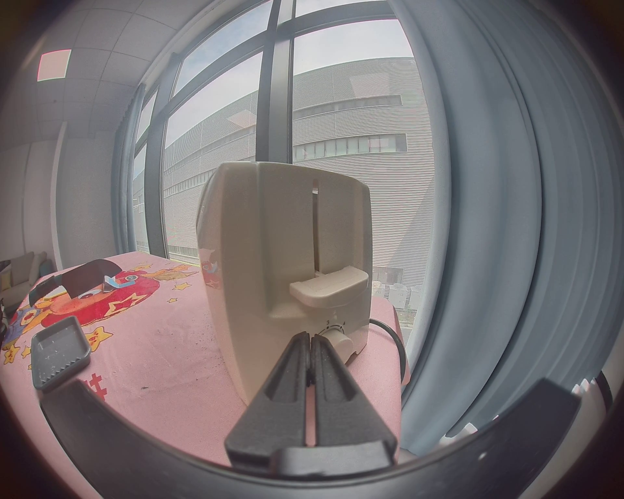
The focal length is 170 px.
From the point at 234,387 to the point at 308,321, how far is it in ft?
0.295

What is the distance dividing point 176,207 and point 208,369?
4.677 feet

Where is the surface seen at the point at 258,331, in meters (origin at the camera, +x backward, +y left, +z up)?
(-0.084, 0.030, -0.046)

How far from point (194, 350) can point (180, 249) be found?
139.6 centimetres

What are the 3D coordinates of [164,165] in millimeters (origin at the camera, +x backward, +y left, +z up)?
(-1100, 1309, 731)

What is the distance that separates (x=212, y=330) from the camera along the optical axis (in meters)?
0.174

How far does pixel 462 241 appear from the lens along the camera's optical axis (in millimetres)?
282

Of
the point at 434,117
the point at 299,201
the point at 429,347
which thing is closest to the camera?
the point at 299,201

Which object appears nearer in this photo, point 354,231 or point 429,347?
point 354,231

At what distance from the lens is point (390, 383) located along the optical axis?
109mm

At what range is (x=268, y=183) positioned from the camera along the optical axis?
8.1 centimetres

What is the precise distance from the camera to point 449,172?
0.286 meters

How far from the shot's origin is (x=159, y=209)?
1177 millimetres

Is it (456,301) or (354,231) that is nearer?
(354,231)

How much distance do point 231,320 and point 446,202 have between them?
42.2 centimetres

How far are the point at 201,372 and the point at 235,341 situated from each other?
0.092 metres

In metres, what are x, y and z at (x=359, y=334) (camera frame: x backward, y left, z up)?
(-0.139, -0.042, -0.078)

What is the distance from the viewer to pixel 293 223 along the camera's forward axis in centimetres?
9.1

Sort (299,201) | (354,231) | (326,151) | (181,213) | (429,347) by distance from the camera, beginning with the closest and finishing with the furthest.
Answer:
1. (299,201)
2. (354,231)
3. (429,347)
4. (326,151)
5. (181,213)

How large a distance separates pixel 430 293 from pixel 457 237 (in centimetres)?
14.0

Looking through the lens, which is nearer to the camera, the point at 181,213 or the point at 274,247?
the point at 274,247

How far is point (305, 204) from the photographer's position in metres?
0.095

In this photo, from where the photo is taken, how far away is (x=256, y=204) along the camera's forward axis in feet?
0.256
